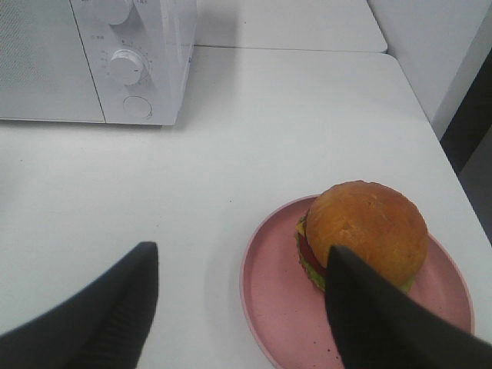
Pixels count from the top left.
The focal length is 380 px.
**How far must the end effector move forward until its tips are level with the burger at 365,231? No need to be exact.**
0.15 meters

**How far should I advance the hand so its fingertips are level with the pink plate at 273,300? No need to be exact.**
0.18 meters

**need to line up on the pink plate at 273,300, how much each way
No need to be exact.**
0.03 meters right, 0.16 meters down

**left shift needed to align gripper with the burger at 365,231? (Y/N)**
N

